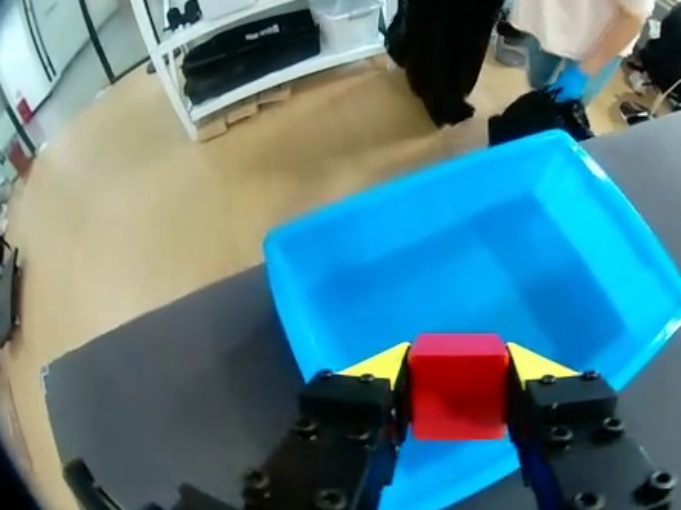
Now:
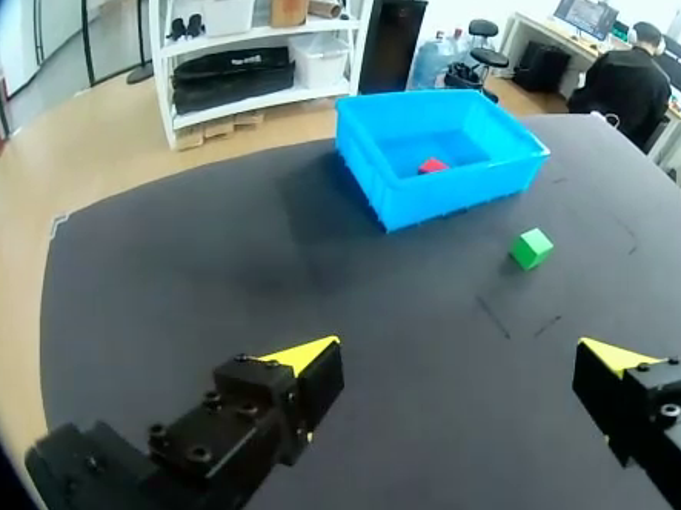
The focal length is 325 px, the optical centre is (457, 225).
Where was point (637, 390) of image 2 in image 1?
on the gripper
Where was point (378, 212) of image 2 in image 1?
hidden
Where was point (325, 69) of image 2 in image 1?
[355, 30]
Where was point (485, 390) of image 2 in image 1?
out of view
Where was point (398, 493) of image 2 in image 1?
out of view
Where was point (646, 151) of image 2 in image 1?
out of view
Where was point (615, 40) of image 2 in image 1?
out of view
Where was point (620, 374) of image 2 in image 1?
on the gripper
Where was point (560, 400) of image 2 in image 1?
out of view
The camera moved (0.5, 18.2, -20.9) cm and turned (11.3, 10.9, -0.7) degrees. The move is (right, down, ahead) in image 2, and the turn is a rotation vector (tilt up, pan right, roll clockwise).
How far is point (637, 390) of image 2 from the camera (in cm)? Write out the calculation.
Same point in image 1: it moves with the camera, so can't triangulate
Depth ≈ 6.4 cm
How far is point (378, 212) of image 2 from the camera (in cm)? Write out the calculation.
Same point in image 1: hidden, so can't triangulate
Depth ≈ 33.0 cm
